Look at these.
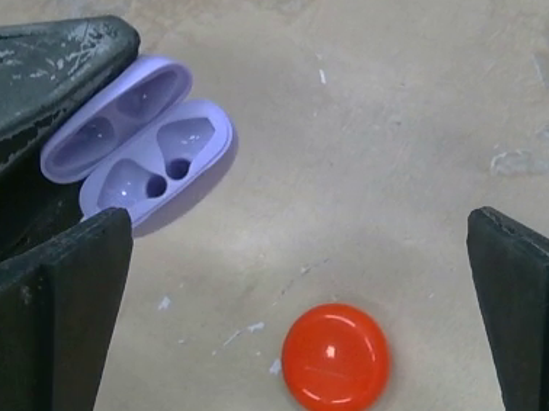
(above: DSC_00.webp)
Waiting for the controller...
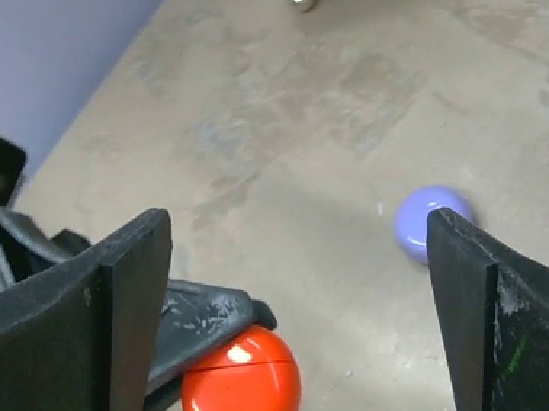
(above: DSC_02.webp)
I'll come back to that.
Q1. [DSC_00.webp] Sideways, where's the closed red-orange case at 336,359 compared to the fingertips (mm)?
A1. 16 mm right

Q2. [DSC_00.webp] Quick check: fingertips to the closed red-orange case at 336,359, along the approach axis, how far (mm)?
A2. 7 mm

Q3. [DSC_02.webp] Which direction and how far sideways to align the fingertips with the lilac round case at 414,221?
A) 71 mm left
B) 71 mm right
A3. B)

